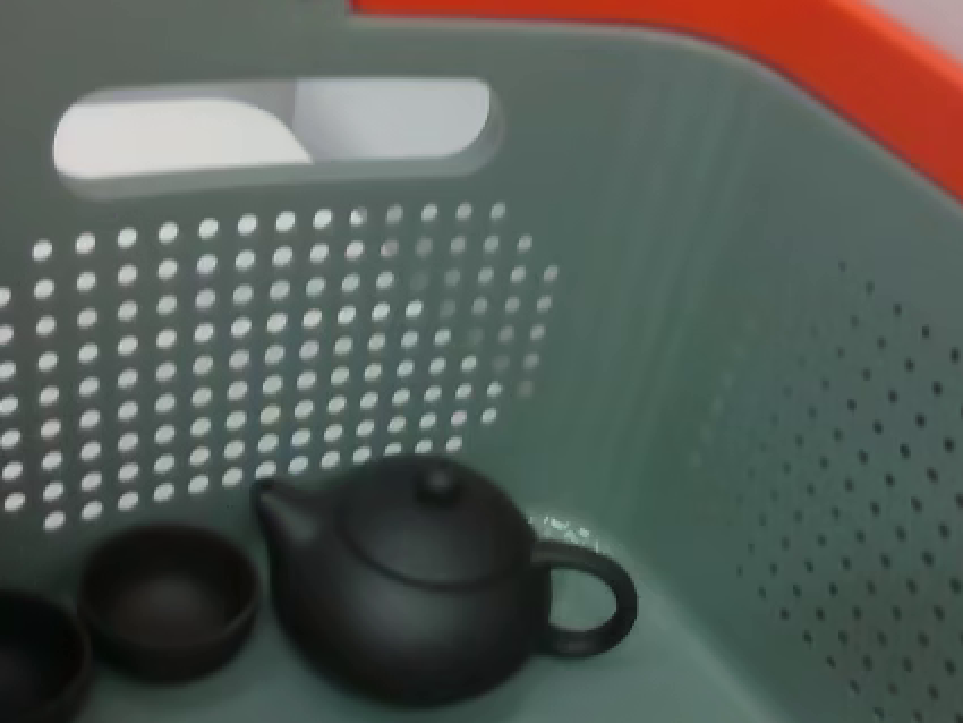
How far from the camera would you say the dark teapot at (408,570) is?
38.1 cm.

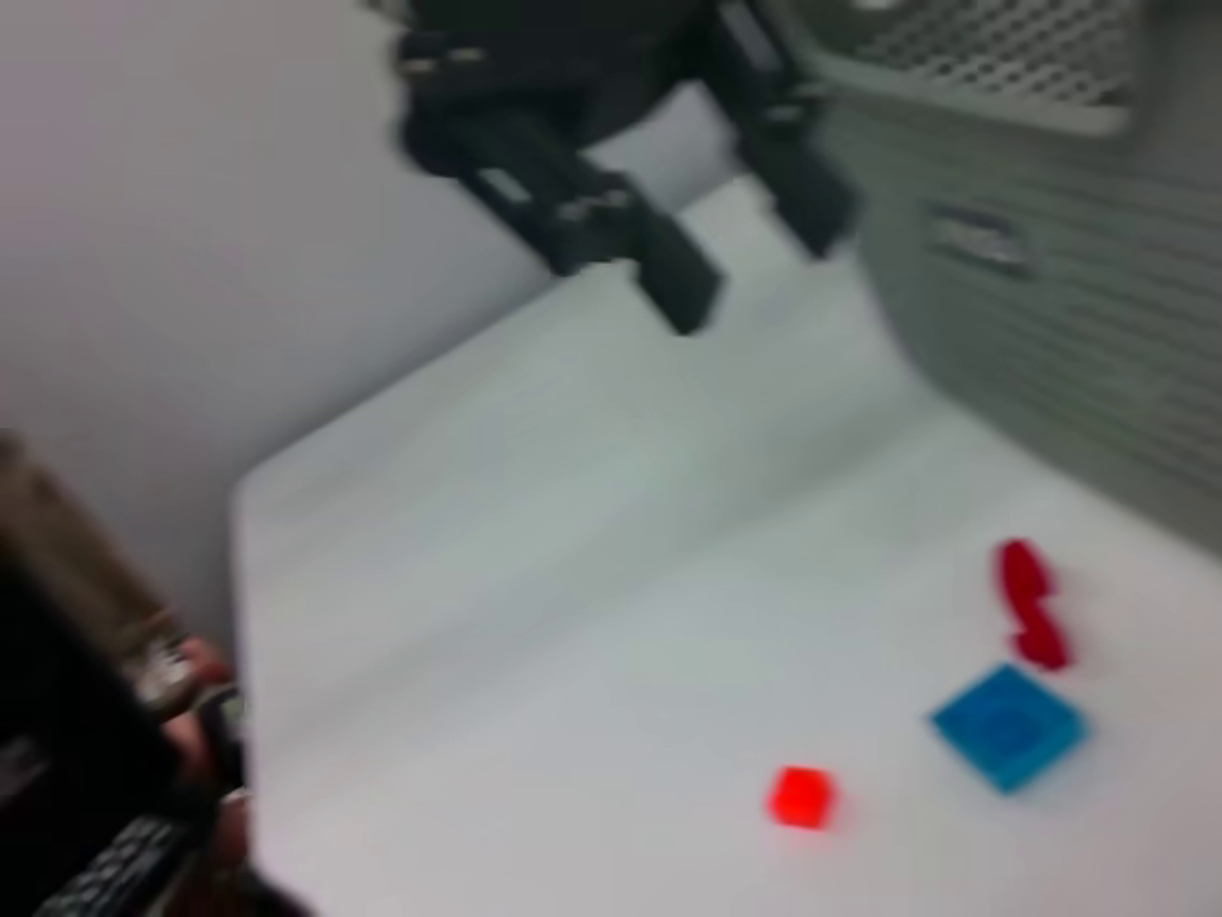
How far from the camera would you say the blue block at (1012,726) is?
33.8 cm.

